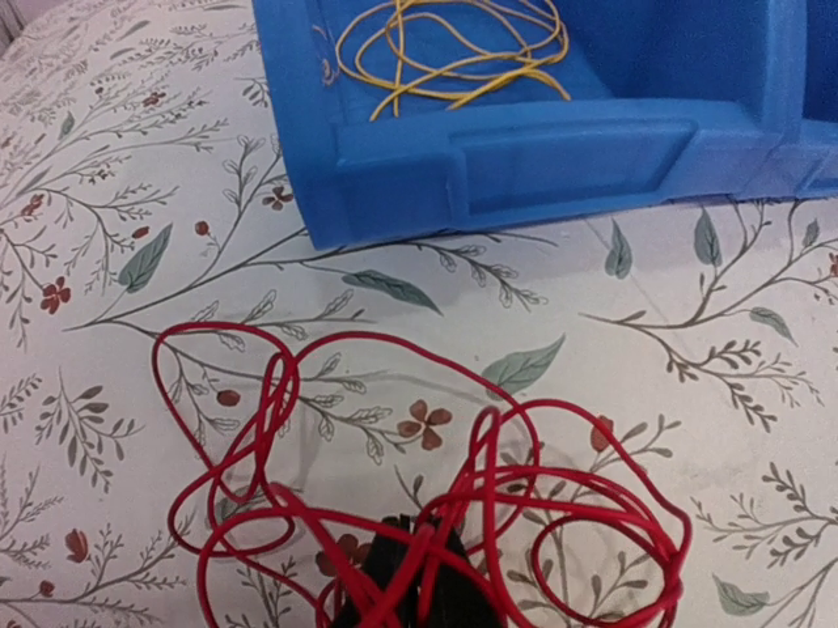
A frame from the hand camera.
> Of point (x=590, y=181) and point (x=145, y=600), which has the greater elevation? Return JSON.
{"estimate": "point (x=590, y=181)"}
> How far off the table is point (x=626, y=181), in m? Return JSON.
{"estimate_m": 0.036}
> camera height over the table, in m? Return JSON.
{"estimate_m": 0.129}
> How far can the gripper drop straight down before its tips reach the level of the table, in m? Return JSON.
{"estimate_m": 0.023}
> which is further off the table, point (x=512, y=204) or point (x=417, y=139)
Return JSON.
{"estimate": "point (x=417, y=139)"}
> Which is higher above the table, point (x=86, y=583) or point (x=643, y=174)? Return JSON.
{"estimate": "point (x=643, y=174)"}
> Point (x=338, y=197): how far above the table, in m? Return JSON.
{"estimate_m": 0.046}
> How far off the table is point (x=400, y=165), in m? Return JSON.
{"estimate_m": 0.055}
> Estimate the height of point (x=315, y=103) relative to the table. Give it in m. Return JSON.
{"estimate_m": 0.070}
